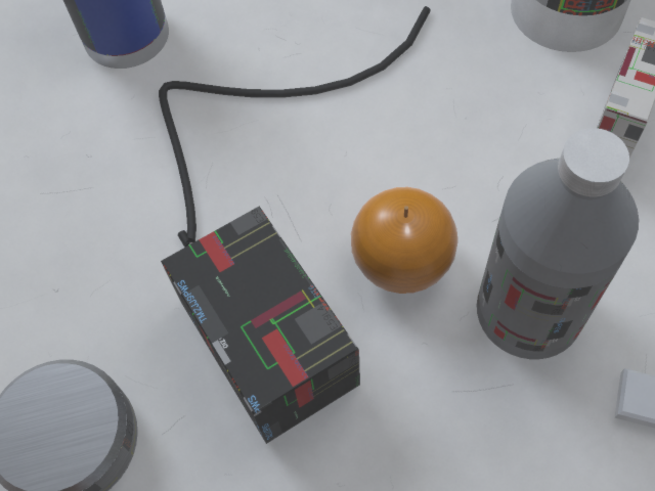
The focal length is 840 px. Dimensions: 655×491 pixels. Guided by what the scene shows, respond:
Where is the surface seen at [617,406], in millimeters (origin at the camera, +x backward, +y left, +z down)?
(-514, -177, 98)

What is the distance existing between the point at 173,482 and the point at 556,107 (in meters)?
0.38

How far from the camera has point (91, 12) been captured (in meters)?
0.61

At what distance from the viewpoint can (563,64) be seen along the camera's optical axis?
644mm

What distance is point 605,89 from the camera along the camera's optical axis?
24.86 inches

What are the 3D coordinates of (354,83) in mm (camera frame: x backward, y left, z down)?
(-641, -21, -123)

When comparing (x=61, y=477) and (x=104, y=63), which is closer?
(x=61, y=477)

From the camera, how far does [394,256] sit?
1.685 feet

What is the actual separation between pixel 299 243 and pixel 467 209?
0.393 ft

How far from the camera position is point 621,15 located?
634mm

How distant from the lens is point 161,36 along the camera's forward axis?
2.165 feet

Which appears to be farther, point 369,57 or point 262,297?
point 369,57

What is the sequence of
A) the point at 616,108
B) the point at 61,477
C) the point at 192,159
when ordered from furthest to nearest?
the point at 192,159
the point at 616,108
the point at 61,477

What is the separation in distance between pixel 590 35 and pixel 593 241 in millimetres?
277

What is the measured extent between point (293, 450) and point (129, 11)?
1.100ft

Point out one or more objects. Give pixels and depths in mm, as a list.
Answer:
- can [60, 430]: 493 mm
- box [264, 322]: 486 mm

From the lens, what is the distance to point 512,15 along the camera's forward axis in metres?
0.67

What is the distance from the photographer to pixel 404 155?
0.61 metres
